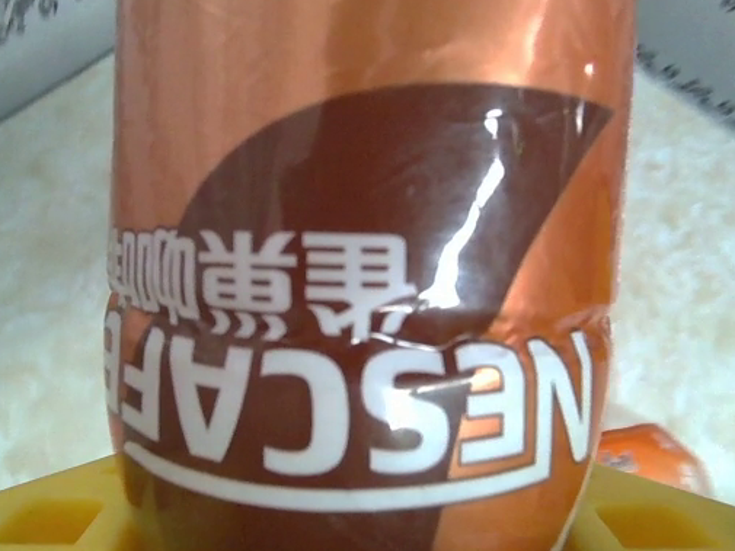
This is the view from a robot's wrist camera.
Query: Say the depth of the point at column 649, row 487.
(A) 7.6 cm
(B) 4.8 cm
(C) 3.0 cm
Result: A
Query: Say the depth of the slick orange bottle seen at column 368, row 199.
(A) 5.6 cm
(B) 1.8 cm
(C) 9.8 cm
(D) 3.2 cm
Result: A
Query: Say the depth of the point at column 24, row 529.
(A) 14.3 cm
(B) 6.8 cm
Result: B
Query: Say the depth of the point at column 725, row 385.
(A) 75.2 cm
(B) 37.2 cm
Result: B
Query: Say the depth of the point at column 203, row 208.
(A) 6.0 cm
(B) 3.4 cm
(C) 1.1 cm
(D) 1.9 cm
Result: A
